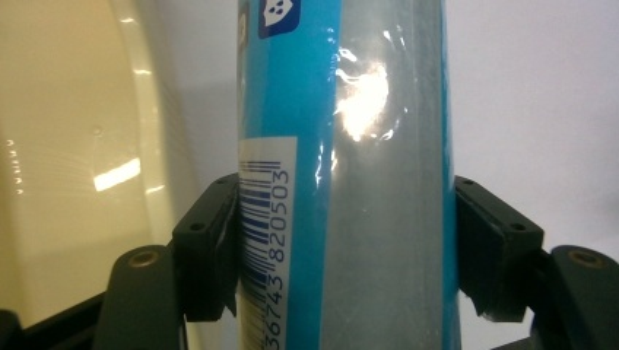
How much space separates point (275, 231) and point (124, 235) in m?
0.25

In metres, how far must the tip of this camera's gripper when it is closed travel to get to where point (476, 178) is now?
0.28

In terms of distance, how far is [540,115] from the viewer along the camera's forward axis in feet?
1.15

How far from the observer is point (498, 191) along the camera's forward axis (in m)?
0.34

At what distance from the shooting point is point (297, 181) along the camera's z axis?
2.77 inches

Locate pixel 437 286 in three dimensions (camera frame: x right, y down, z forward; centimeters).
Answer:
(2.9, 2.6, 7.3)

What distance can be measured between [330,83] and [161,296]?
2.11 inches

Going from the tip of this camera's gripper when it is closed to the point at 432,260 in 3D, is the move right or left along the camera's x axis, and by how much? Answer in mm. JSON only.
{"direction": "right", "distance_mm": 19}

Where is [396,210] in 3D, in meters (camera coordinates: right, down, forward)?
(0.019, 0.008, 0.070)

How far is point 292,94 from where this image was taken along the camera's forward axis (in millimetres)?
71

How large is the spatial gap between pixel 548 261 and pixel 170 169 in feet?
0.44

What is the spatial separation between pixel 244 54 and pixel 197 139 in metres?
0.22

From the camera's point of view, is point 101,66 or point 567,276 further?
point 101,66

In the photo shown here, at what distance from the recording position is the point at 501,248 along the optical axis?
6.9 cm

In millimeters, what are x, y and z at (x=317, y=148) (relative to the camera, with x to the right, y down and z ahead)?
(2, -6, 70)

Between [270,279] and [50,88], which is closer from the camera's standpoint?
[270,279]

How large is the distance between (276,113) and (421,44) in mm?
37

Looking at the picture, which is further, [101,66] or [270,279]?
[101,66]

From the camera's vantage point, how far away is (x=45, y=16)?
26.1 centimetres

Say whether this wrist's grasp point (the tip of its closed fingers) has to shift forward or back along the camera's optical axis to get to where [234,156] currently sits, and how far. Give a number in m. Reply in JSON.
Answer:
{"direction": "forward", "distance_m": 0.175}

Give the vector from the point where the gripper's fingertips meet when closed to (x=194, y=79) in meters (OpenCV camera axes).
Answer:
(-0.113, -0.094, 0.171)

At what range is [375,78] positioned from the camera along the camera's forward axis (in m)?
0.07

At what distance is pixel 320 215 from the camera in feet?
0.23

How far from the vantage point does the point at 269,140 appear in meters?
0.07

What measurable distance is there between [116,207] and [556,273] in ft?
0.97
